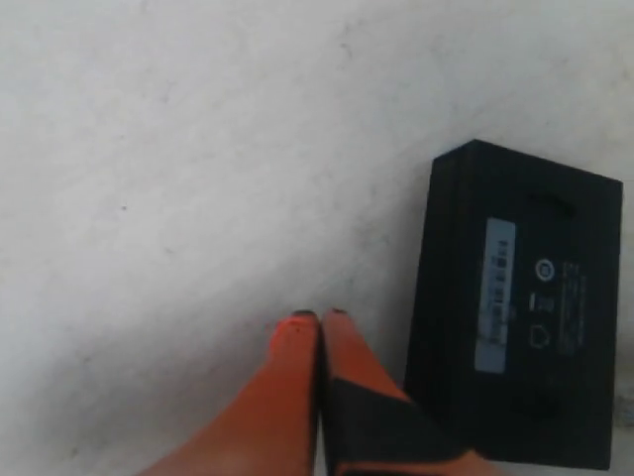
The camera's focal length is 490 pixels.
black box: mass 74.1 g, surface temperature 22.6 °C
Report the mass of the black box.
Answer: 74.1 g
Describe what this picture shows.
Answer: A black box with a pale barcode label lies on a whitish surface, with orange and black gripper fingers reaching in from the bottom.
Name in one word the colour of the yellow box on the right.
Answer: Black
closer to camera: the point at (x=280, y=347) or the black network box seen at (x=514, y=361)? Format: JSON
Answer: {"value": "point at (x=280, y=347)"}
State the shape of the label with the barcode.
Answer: It is a long, narrow rectangle.
